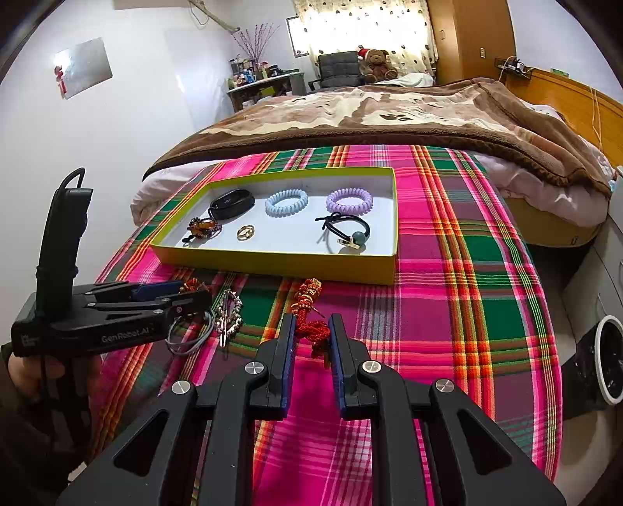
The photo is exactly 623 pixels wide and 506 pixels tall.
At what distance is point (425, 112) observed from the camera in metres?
0.807

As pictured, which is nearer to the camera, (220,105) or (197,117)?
(197,117)

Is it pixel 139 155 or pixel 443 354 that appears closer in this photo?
pixel 443 354

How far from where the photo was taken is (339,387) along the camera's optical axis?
0.242 ft

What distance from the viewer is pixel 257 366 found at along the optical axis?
78 mm

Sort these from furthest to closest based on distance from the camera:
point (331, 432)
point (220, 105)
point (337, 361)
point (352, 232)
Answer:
point (220, 105) → point (352, 232) → point (331, 432) → point (337, 361)

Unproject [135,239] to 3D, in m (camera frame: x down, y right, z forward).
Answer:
(-0.038, -0.306, 0.339)

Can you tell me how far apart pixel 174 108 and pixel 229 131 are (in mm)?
1183

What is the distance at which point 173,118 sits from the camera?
142.2cm

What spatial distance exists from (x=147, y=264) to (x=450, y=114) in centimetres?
119.8

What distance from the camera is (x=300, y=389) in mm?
142

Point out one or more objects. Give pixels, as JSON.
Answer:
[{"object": "red knotted cord charm", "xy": [314, 331]}]

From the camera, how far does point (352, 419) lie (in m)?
0.067

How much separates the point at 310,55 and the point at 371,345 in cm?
285.2

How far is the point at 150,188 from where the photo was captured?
2.213 feet

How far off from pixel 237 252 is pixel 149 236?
241 millimetres

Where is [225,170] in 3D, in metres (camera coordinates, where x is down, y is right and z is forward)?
(-0.190, -0.177, 0.455)

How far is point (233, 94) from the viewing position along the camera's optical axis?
6.578 ft
